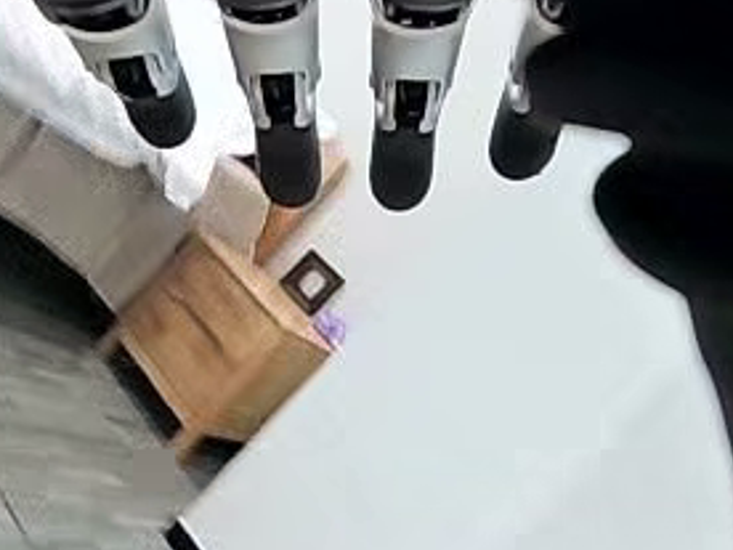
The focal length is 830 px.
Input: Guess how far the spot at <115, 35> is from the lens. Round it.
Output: Roughly 13 cm from the viewpoint.
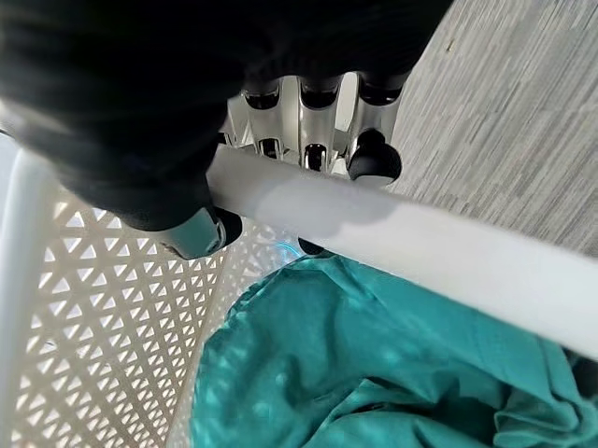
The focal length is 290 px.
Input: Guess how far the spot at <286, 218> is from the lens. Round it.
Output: Roughly 10 cm from the viewpoint.
